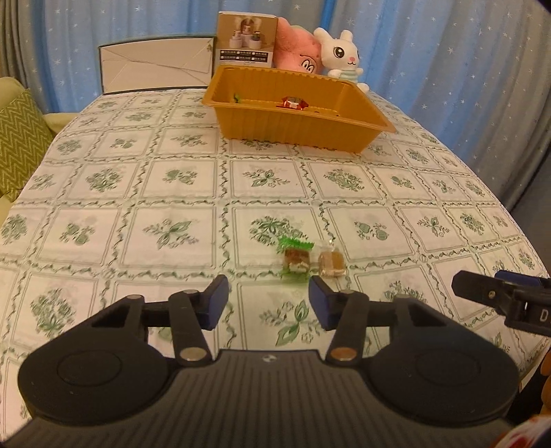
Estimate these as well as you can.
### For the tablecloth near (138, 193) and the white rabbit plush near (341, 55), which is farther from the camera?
the white rabbit plush

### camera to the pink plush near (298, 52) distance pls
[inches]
20.8 inches

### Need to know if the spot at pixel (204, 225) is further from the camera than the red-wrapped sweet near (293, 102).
no

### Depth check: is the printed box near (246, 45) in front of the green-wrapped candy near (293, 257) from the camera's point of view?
no

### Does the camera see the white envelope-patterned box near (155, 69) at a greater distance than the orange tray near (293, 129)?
yes

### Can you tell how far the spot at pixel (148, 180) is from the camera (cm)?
27.6 centimeters

